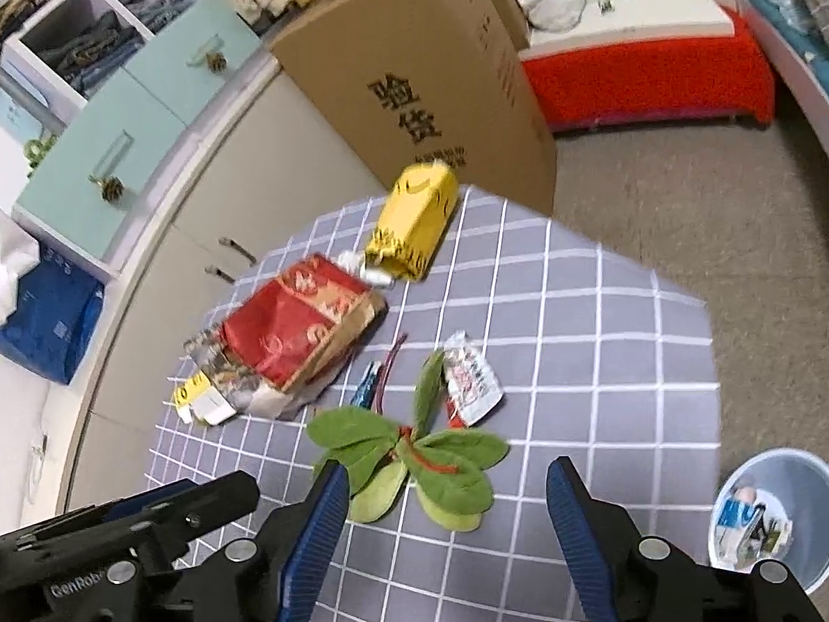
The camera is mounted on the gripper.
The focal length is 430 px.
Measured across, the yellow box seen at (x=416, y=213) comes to 5.3 centimetres.
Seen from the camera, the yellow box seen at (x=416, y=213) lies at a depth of 31.2 centimetres.
